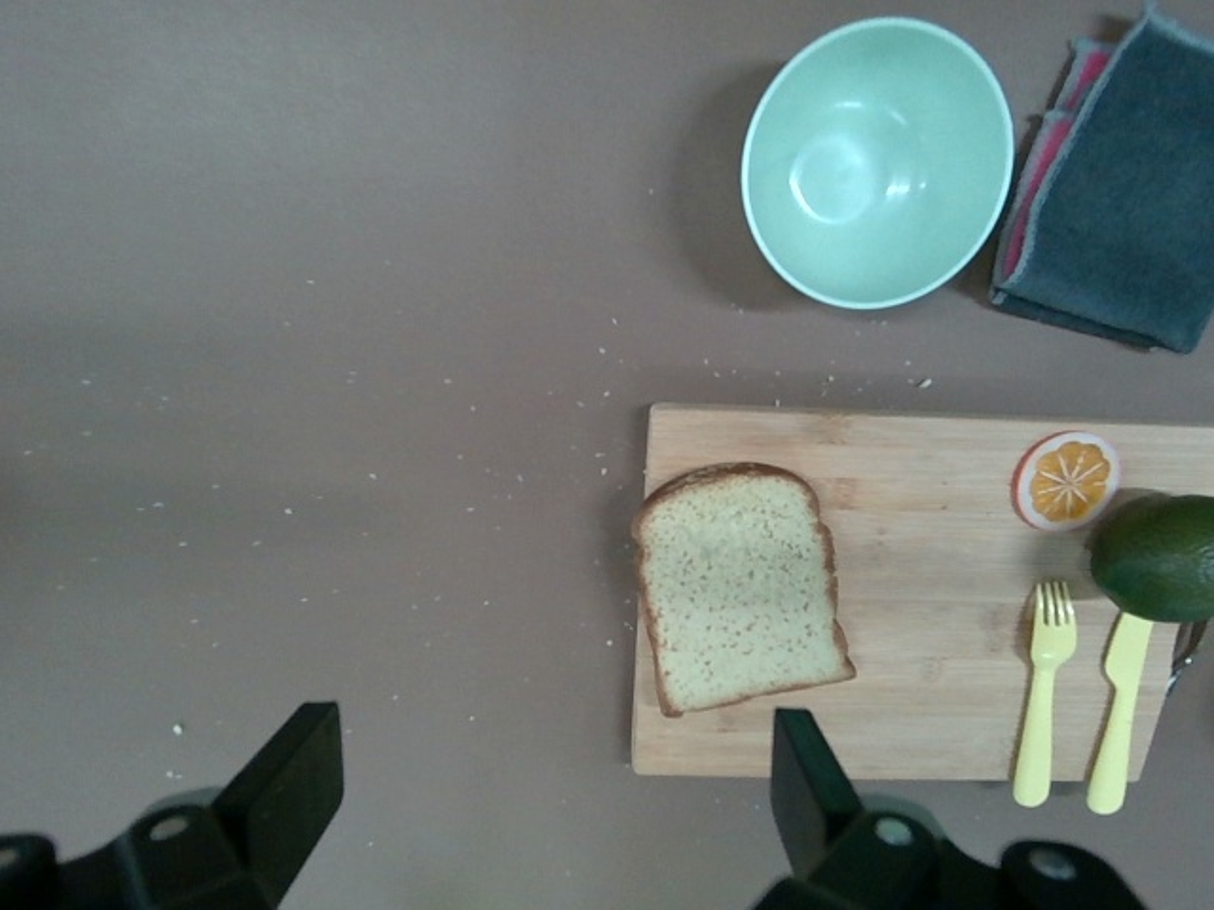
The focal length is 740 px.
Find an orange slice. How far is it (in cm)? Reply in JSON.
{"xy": [1065, 478], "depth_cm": 40.1}
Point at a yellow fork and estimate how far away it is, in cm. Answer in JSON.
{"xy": [1038, 692], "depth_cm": 44.2}
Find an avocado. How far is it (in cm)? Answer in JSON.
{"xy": [1158, 556], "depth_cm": 36.5}
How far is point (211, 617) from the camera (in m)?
0.44
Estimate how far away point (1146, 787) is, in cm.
48.4
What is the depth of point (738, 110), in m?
0.36
